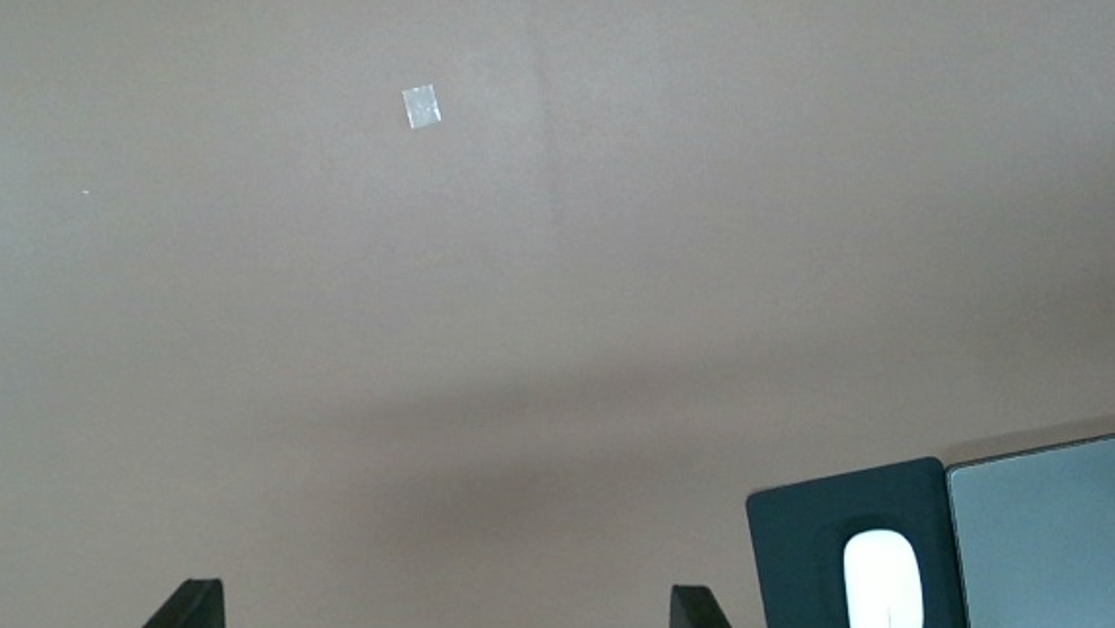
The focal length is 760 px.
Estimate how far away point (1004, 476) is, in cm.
60.8
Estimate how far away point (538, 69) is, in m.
0.584
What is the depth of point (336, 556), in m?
0.641
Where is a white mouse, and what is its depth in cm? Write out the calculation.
Location: (884, 593)
Opposite edges: (846, 598), (921, 590)
Size in the image = √((921 − 846)² + (598 − 590)²) = 75 px
Actual size ≈ 6.1 cm
Distance from the camera = focal length × actual size ÷ size in the image = 760 × 6.1 ÷ 75 = 61.8 cm
